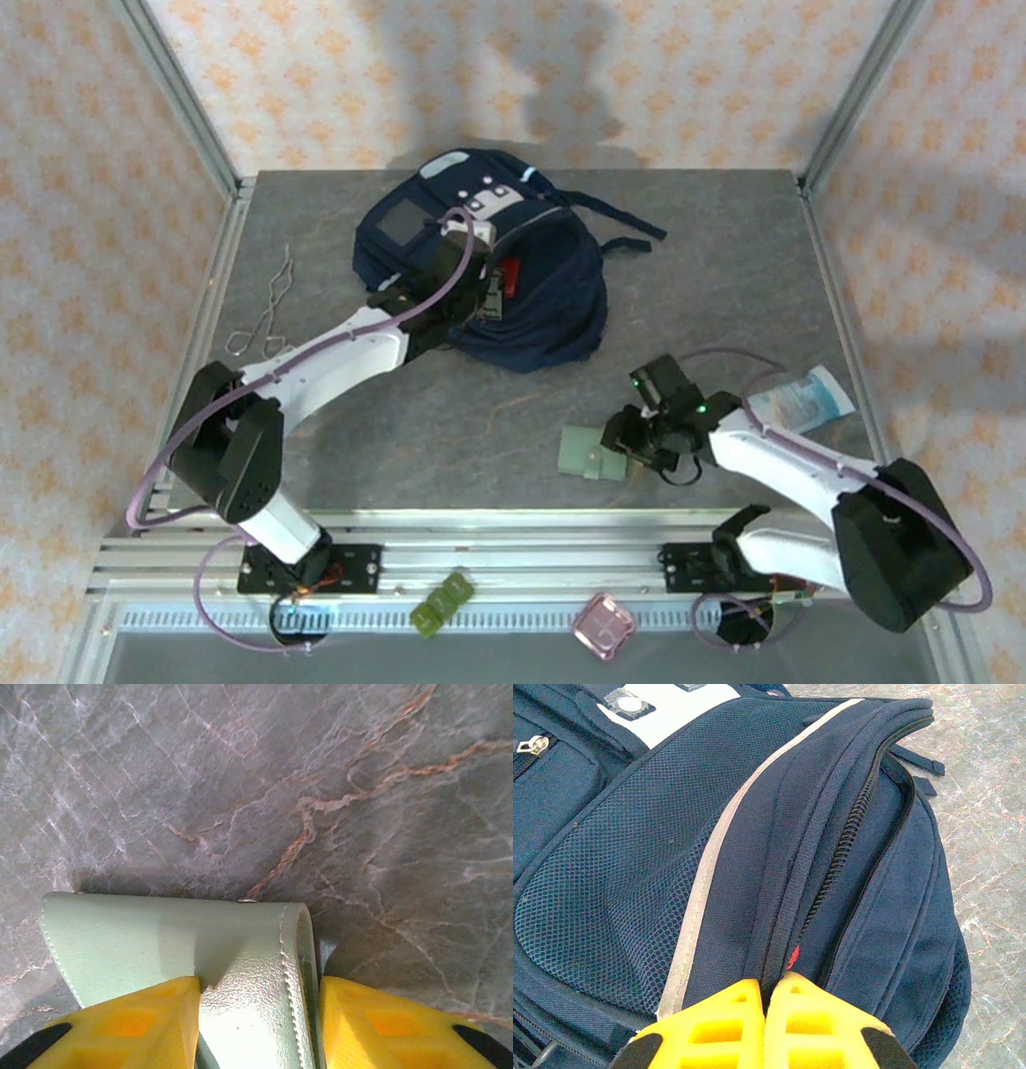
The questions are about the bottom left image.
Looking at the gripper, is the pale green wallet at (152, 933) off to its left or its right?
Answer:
The lateral correction needed for the pale green wallet at (152, 933) is to the left.
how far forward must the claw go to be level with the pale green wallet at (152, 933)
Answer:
Ignoring sideways offset, the pale green wallet at (152, 933) is ahead of the fingertips along the tool axis by 1.3 centimeters.
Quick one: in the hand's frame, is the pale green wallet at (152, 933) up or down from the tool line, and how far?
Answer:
The TCP, moving up or down in the tool frame to center on the pale green wallet at (152, 933), needs to go 1.2 centimeters up.
